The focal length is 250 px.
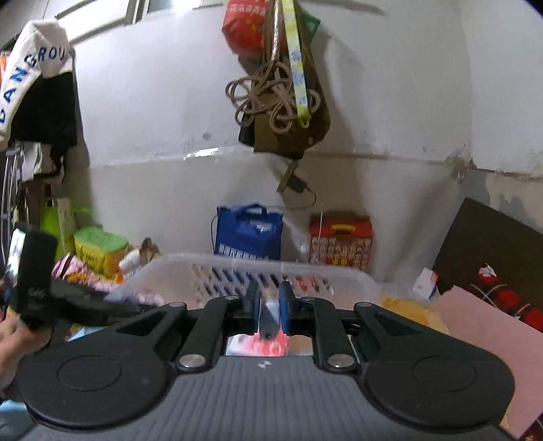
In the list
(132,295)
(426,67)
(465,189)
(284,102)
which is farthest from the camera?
(465,189)

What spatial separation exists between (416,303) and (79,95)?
1.722m

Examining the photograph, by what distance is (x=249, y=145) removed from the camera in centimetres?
76.2

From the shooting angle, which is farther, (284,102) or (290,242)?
(290,242)

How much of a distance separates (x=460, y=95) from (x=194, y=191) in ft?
4.281

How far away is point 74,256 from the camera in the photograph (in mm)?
870

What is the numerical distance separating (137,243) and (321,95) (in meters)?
1.009

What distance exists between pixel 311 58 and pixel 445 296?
898 mm

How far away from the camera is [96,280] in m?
0.892

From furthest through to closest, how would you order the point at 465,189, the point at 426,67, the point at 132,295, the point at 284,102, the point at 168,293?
the point at 465,189 → the point at 426,67 → the point at 284,102 → the point at 168,293 → the point at 132,295

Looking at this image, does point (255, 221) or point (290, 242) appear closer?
point (255, 221)

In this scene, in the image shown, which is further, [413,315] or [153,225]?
[153,225]

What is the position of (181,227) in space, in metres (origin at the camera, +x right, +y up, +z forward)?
(-0.383, 0.005, 1.060)

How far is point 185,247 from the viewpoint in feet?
3.583

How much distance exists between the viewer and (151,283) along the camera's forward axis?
30.4cm

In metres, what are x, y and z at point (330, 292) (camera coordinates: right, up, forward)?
(0.074, -0.077, 0.291)

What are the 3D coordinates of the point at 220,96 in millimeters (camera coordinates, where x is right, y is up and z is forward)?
(-192, 520, 887)

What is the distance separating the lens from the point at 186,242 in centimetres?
108.4

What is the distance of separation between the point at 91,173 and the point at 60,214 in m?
0.257

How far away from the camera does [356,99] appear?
870 mm

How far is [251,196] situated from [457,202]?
97.5 centimetres

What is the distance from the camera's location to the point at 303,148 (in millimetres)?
751

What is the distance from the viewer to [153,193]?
101.6cm
